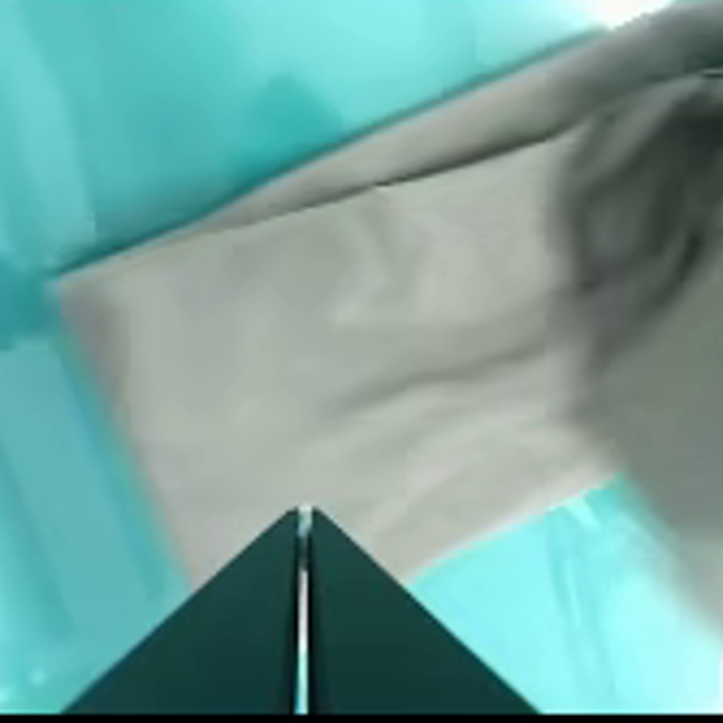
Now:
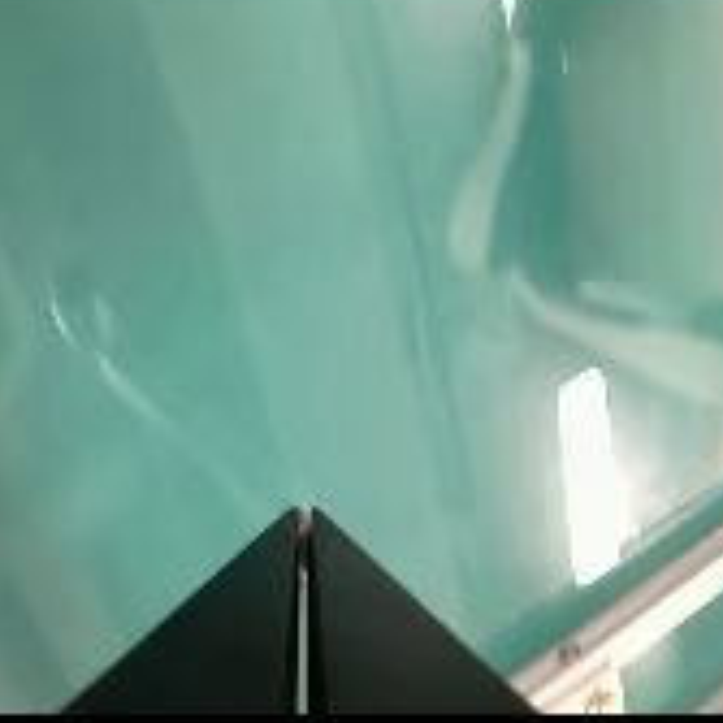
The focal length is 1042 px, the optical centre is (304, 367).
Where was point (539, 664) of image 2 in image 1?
out of view
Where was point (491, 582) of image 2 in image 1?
out of view
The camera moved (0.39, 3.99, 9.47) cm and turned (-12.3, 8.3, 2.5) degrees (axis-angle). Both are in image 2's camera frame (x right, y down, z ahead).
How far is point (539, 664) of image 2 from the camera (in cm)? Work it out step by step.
In image 1: out of view, so can't triangulate
Depth by eye ≈ 50.2 cm
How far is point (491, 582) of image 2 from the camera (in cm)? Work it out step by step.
In image 1: out of view, so can't triangulate
Depth by eye ≈ 47.0 cm
